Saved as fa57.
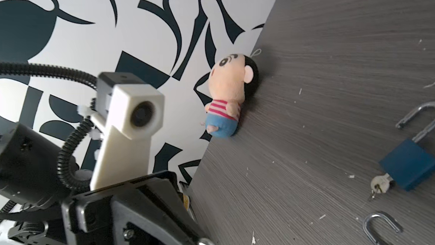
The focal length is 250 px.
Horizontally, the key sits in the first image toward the right.
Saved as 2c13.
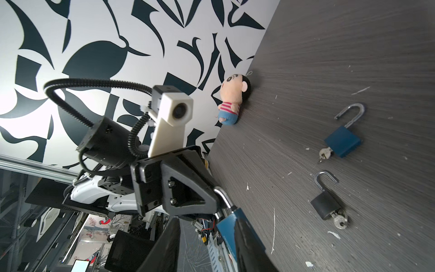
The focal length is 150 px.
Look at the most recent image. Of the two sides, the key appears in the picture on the right.
